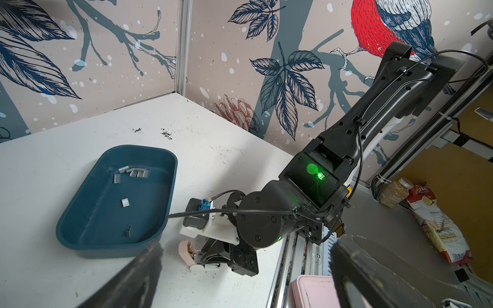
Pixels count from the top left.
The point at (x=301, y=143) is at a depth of 78.6 centimeters.
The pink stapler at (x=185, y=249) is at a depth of 30.2 centimeters.
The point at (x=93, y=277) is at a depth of 29.2 centimeters.
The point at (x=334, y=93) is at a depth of 64.2 centimeters.
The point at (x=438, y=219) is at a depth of 58.5 centimeters.
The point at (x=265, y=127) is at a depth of 82.2 centimeters.
